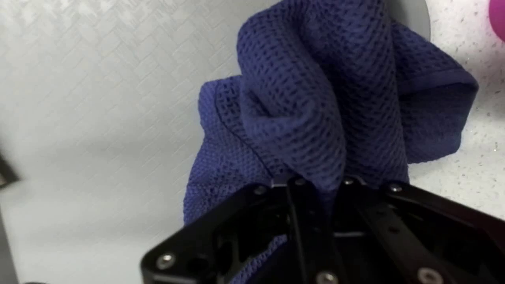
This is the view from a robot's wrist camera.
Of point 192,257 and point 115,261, point 115,261 is lower.
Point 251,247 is 9.8 centimeters above the work surface.
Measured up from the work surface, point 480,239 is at 11.5 centimeters.
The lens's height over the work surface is 19.1 centimeters.
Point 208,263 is 12.5 centimeters above the work surface.
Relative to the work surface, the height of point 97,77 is 0.0 centimeters.
